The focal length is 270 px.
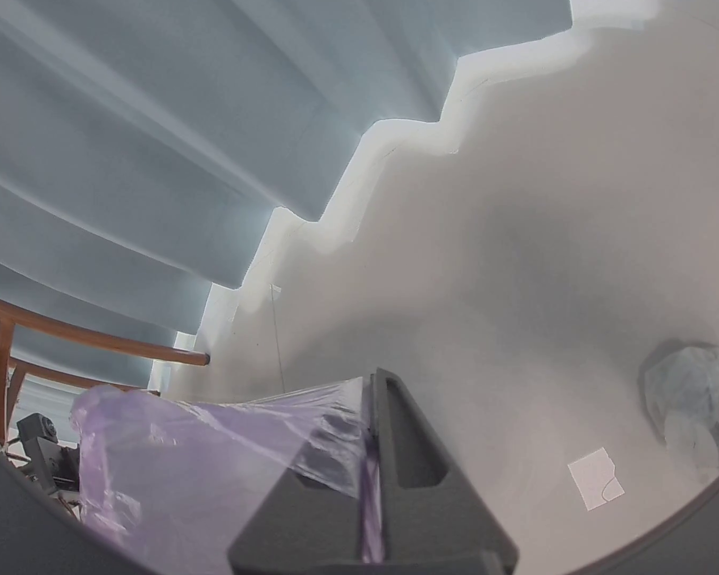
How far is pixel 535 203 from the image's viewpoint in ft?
0.747

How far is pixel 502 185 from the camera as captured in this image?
253 millimetres

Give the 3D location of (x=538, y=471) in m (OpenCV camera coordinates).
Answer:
(0.137, 0.152, 0.174)

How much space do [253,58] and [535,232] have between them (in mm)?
353

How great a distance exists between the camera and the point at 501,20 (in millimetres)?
220

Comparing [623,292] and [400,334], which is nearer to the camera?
[623,292]

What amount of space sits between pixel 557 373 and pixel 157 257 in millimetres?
497

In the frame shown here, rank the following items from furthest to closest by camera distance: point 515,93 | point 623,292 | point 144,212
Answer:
1. point 144,212
2. point 515,93
3. point 623,292

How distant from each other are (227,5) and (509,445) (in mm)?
504

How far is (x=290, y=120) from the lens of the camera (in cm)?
29.4

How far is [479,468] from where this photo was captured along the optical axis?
0.668ft

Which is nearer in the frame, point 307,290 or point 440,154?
point 440,154

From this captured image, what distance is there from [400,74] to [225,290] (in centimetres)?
49.1

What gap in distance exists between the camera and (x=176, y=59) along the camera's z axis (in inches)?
7.12

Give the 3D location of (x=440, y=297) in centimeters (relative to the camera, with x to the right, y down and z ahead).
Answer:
(8.1, 1.1, 27.0)

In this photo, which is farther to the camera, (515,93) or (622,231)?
(515,93)

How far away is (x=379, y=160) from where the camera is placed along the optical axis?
1.251 ft

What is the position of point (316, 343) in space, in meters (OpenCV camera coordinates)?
(-0.055, 0.072, 0.353)

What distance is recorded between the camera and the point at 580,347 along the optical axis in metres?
0.180

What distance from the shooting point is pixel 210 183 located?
37.1cm

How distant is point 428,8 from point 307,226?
0.362 m

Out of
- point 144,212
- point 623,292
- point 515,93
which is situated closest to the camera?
point 623,292

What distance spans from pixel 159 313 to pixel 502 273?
566 millimetres
